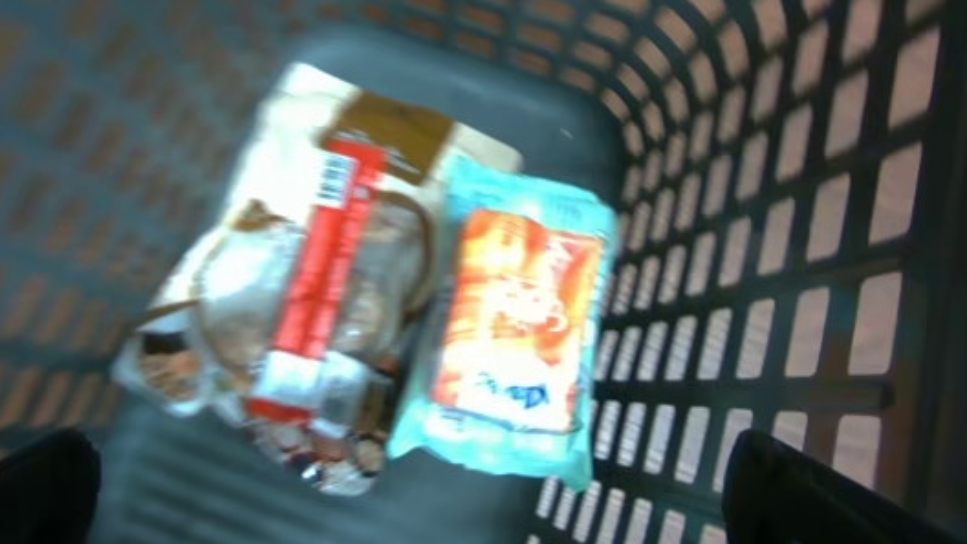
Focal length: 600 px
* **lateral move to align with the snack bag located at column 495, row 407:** Right by 3.5 centimeters.
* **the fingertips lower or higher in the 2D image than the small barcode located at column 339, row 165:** Lower.
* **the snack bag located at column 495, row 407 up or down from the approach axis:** Down.
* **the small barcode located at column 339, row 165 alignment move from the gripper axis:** Left by 3.4 centimeters, down by 3.2 centimeters.
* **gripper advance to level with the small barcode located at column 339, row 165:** 25.4 centimeters.
